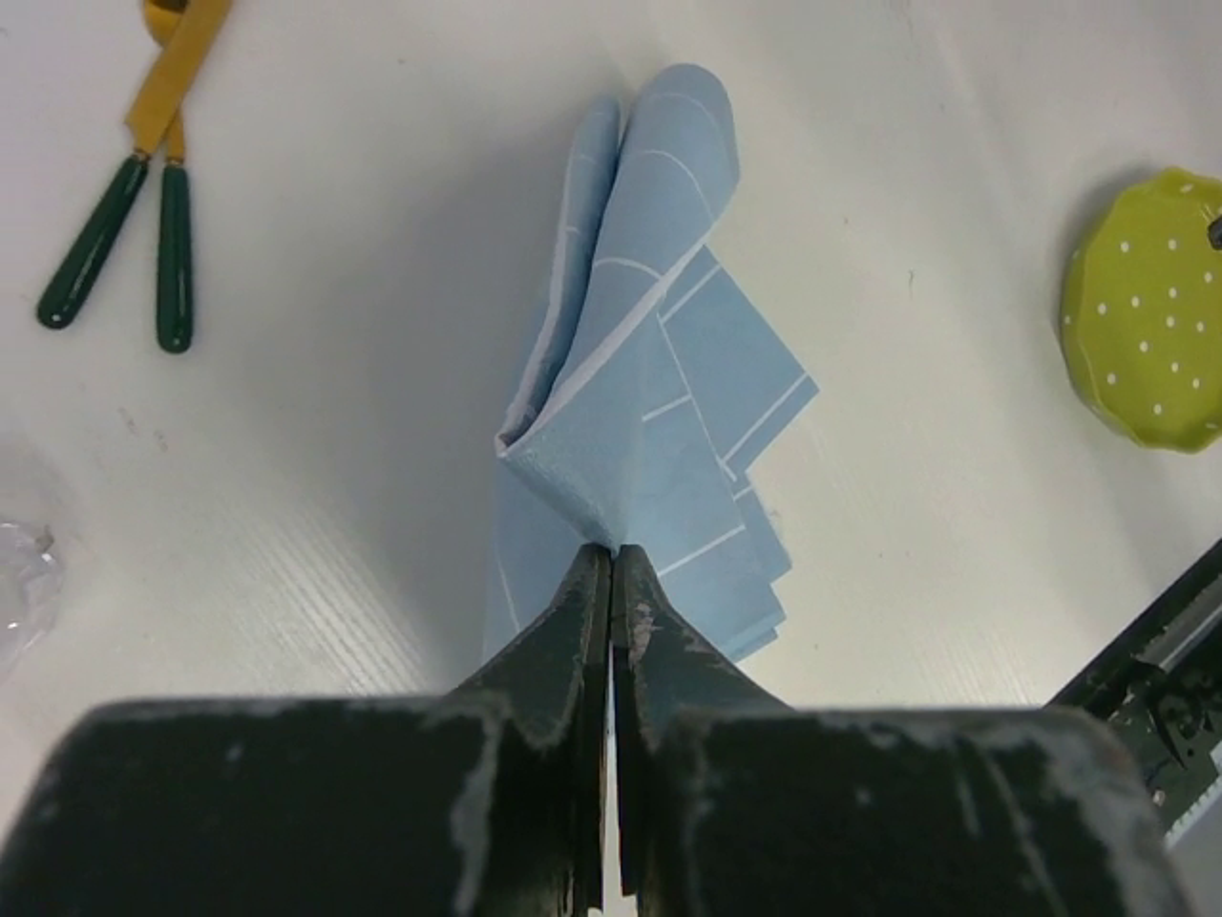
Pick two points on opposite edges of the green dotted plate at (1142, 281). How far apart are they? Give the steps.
Real size: about 17.6 cm
Edges: (1141, 184), (1141, 444)
Size in the image = 444 - 184 = 260 px
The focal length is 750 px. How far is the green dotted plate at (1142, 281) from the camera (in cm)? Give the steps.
Depth = focal length * real size / size in the image = 750 * 17.6 / 260 = 50.8 cm
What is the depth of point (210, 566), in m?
0.344
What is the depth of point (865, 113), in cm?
44.8
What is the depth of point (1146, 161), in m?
0.526
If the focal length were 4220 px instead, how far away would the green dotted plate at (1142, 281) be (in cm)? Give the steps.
Depth = focal length * real size / size in the image = 4220 * 17.6 / 260 = 285.7 cm
